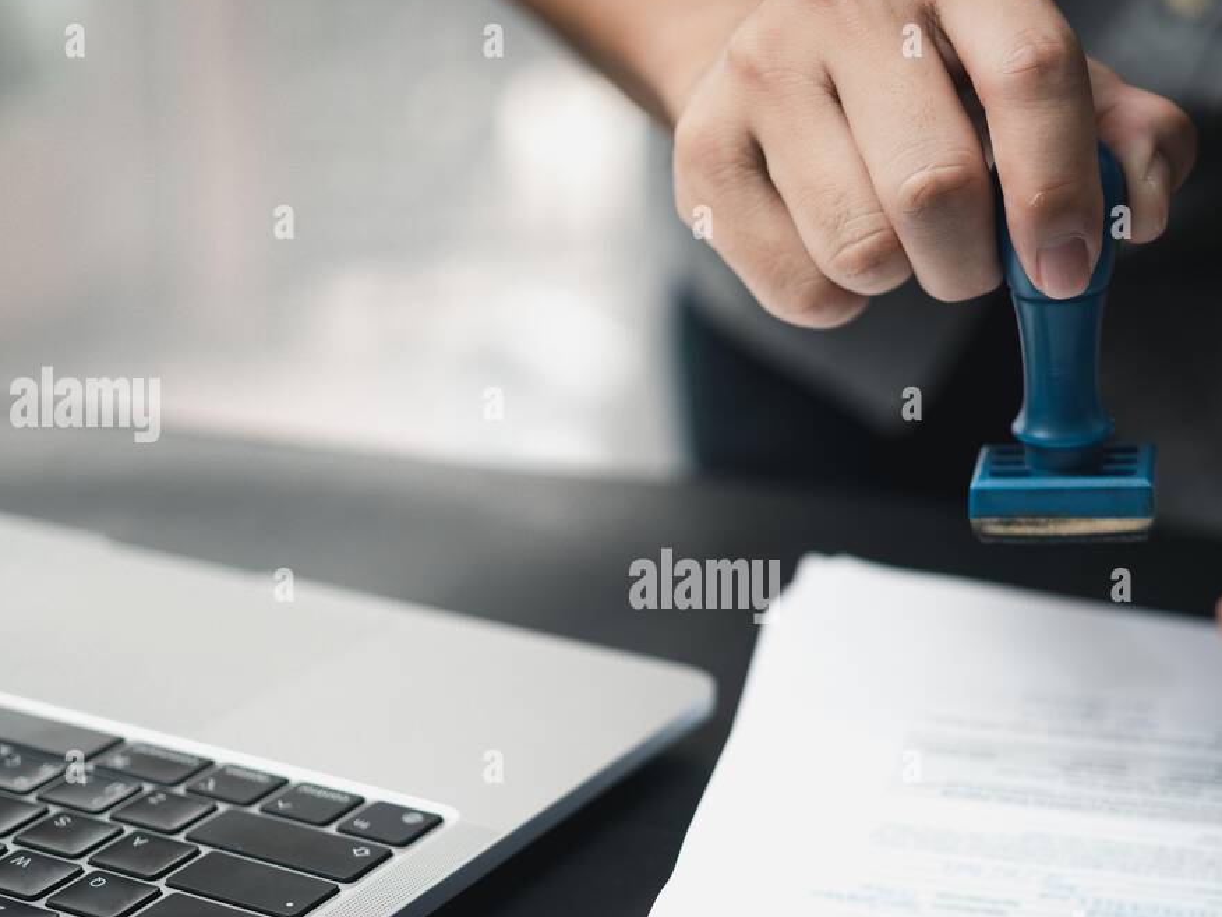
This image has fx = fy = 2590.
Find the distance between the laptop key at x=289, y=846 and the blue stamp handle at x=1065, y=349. Close to 0.177 m.
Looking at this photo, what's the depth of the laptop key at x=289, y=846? About 0.475 m.
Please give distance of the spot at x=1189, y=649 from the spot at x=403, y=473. About 0.228 m, straight-line.
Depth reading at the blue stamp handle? Depth: 0.505 m.
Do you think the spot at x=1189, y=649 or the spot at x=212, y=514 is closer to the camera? It's the spot at x=1189, y=649.
